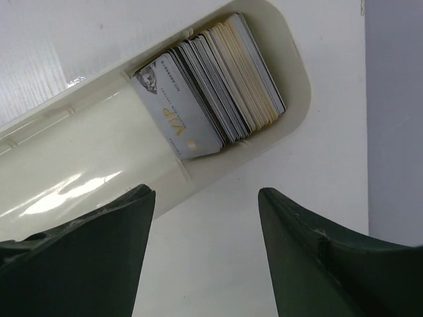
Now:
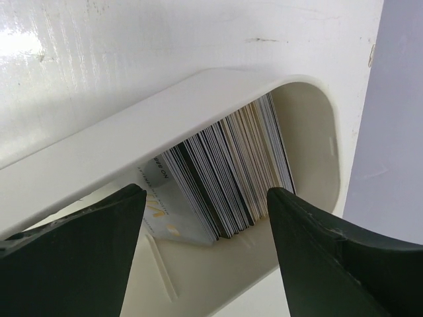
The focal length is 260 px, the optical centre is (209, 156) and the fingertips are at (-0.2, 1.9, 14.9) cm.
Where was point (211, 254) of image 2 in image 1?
[218, 155]
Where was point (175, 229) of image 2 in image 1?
[193, 143]
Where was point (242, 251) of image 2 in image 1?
[241, 150]
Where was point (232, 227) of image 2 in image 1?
[234, 134]
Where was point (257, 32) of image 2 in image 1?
out of view
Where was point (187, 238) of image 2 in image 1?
[202, 149]
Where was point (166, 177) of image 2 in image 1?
[179, 90]
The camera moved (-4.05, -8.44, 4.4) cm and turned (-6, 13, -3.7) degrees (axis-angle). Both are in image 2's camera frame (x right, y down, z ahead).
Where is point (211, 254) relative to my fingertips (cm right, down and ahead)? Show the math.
Match in image 1: (218, 155)
Lens distortion: small
Corrected for the turn = (218, 155) rotated by (6, -13, 3.7) degrees = (159, 126)
Disparity in y = 126 - 254 = -128 px
Pixels from centre = 126 - 156 = -30 px
Depth = (focal length · move down - pixels from centre · move ahead) / disparity = (260 · (-8.44) - (-30) · 4.4) / (-128) = (-2194.4 - (-132)) / (-128) = -2062.4 / (-128) = 16.1 cm
Right of the camera = (x - centre x) · depth / focal length = (211 - 209) · 16.1 / 260 = 0.1 cm
Down from the camera = (y - centre y) · depth / focal length = (254 - 156) · 16.1 / 260 = 6.1 cm
Offset = (right, down, depth) - fingertips = (0.1, 6.1, 16.1) - (-0.2, 1.9, 14.9) = (0.3, 4.2, 1.2) cm
Between the fingers? no
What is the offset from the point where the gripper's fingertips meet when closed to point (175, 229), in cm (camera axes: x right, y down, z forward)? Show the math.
Match in image 1: (193, 143)
Lens distortion: small
Corrected for the turn = (193, 143) rotated by (6, -13, 3.7) degrees = (133, 111)
Disparity in y = 111 - 229 = -118 px
Pixels from centre = 111 - 156 = -45 px
Depth = (focal length · move down - pixels from centre · move ahead) / disparity = (260 · (-8.44) - (-45) · 4.4) / (-118) = (-2194.4 - (-198)) / (-118) = -1996.4 / (-118) = 16.9 cm
Right of the camera = (x - centre x) · depth / focal length = (175 - 209) · 16.9 / 260 = -2.2 cm
Down from the camera = (y - centre y) · depth / focal length = (229 - 156) · 16.9 / 260 = 4.7 cm
Offset = (right, down, depth) - fingertips = (-2.2, 4.7, 16.9) - (-0.2, 1.9, 14.9) = (-2.0, 2.8, 2.0) cm
Between the fingers? no
